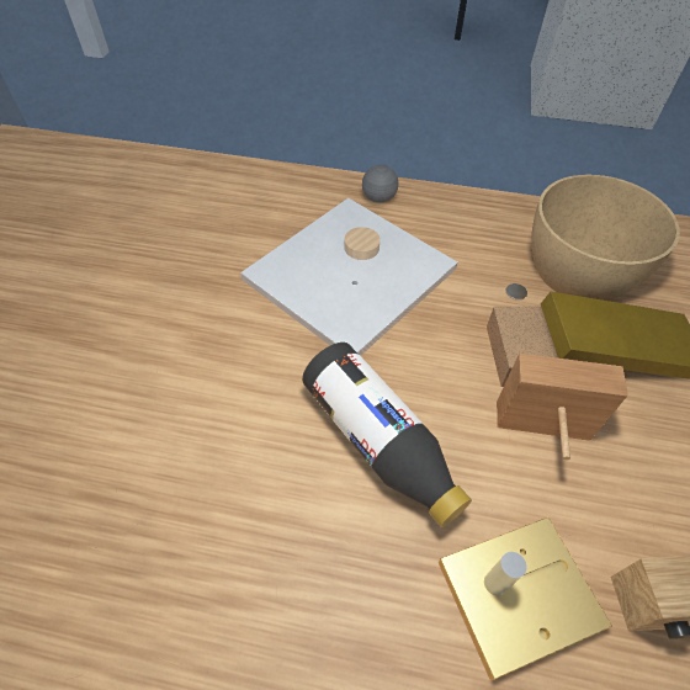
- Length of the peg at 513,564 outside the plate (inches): 1.9
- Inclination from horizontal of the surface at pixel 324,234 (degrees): 0
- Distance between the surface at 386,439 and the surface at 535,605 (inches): 5.9
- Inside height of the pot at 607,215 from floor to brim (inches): 2.7
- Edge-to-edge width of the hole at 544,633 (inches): 0.3
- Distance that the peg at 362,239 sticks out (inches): 0.5
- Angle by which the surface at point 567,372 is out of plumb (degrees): 90
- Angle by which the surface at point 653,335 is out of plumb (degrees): 76
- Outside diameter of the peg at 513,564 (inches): 0.6
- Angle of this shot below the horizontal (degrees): 53
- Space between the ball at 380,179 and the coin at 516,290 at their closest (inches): 6.7
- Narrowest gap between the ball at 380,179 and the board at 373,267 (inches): 0.6
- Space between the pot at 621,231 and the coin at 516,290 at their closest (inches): 0.8
